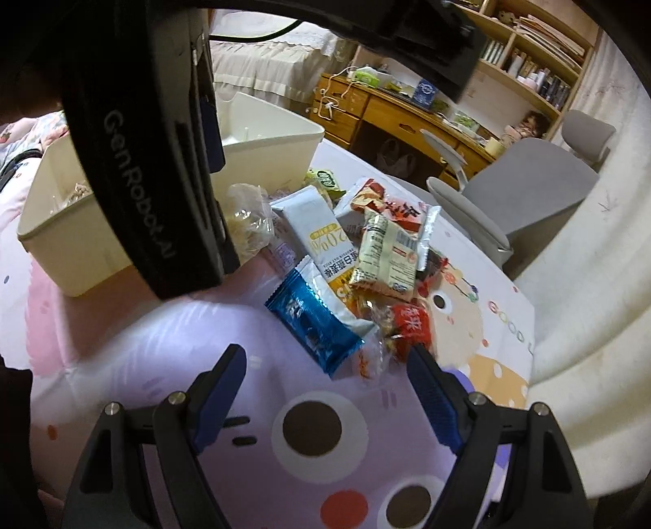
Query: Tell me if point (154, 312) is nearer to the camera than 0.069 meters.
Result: Nope.
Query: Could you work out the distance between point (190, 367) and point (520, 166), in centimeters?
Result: 92.9
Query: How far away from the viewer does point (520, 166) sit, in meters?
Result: 0.557
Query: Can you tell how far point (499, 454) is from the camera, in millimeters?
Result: 155
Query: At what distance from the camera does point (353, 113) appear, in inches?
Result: 42.3
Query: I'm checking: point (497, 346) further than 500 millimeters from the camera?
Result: Nope.
